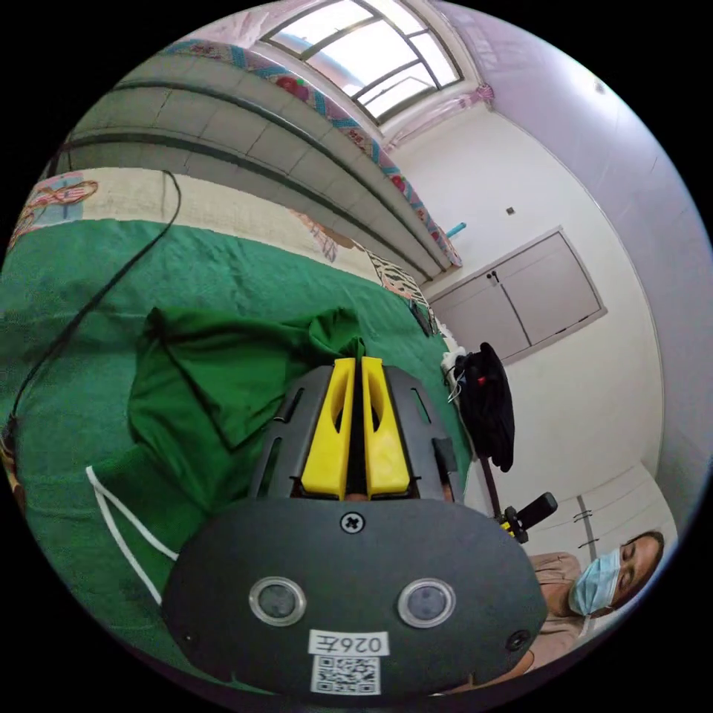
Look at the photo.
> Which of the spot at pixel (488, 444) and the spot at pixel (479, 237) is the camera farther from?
The spot at pixel (479, 237)
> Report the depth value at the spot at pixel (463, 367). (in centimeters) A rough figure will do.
102 cm
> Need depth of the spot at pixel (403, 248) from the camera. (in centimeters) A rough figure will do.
189 cm
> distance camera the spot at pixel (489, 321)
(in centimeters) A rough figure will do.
254 cm
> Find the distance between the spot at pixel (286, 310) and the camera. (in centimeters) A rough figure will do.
39 cm
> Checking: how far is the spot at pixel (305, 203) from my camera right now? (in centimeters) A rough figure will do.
103 cm
